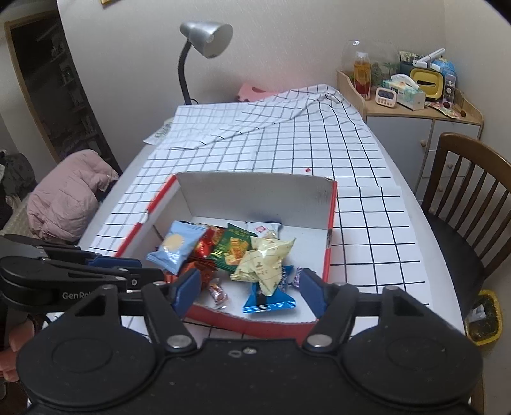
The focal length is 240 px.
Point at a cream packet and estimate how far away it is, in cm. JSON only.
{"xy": [263, 263], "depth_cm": 29.6}
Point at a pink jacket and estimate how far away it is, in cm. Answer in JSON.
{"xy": [67, 198], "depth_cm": 84.2}
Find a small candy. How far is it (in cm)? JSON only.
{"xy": [219, 295], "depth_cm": 34.0}
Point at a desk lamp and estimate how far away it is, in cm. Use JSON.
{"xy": [204, 41], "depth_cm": 58.5}
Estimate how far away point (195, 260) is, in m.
0.336
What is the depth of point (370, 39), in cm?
71.6
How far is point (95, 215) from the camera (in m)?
0.572
